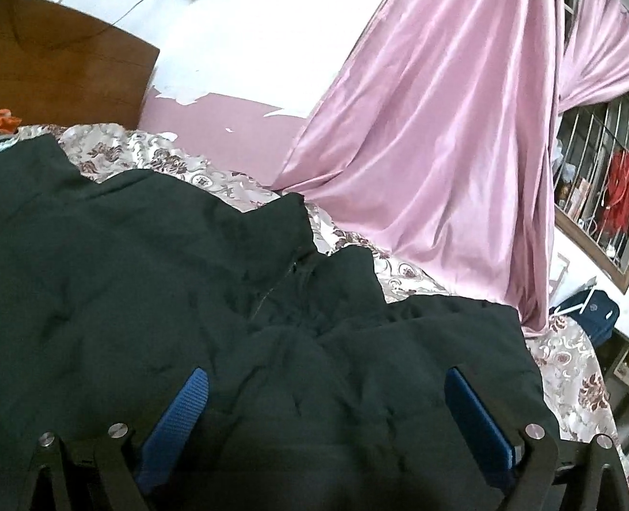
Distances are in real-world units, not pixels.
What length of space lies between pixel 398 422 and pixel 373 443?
0.088ft

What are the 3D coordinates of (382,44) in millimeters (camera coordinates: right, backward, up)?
(222, -798, 734)

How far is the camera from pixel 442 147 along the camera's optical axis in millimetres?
949

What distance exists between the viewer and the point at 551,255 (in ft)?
2.56

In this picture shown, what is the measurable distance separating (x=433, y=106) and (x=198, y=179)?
0.80 metres

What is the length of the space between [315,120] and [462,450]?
0.96 meters

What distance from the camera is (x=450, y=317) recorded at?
0.901 ft

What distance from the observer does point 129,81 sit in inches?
36.96

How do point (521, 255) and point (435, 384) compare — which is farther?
point (521, 255)

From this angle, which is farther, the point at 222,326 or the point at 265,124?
the point at 265,124

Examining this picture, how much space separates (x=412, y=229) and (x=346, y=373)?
2.916 ft

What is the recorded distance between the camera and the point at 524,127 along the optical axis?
807mm

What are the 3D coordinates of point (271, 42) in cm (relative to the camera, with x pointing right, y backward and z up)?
(-18.7, -100.3, 91.5)

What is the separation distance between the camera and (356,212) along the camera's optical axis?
1033 mm

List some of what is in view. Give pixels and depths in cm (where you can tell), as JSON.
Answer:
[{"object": "brown wooden headboard", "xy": [45, 59]}, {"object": "barred window", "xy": [608, 179]}, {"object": "floral-patterned bedspread", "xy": [574, 360]}, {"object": "large dark padded jacket", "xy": [140, 288], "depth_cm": 16.8}]

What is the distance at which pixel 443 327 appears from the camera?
0.849ft

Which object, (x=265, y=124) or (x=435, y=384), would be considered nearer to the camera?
(x=435, y=384)

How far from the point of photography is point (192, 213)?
0.28 m
